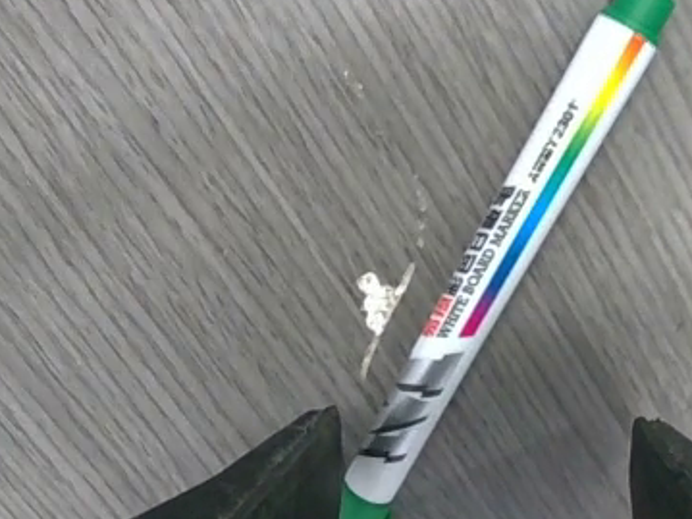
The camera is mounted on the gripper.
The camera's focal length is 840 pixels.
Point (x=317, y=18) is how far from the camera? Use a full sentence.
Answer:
The z-distance from the camera to point (x=317, y=18) is 141 mm.
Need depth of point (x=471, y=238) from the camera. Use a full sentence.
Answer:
Point (x=471, y=238) appears at a camera distance of 146 mm.
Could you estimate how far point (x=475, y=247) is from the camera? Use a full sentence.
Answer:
Seen from the camera, point (x=475, y=247) lies at a depth of 140 mm.
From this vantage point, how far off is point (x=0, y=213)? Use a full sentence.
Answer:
The photo places point (x=0, y=213) at a depth of 159 mm.
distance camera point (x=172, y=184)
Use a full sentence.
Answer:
From the viewpoint of this photo, point (x=172, y=184) is 153 mm away.
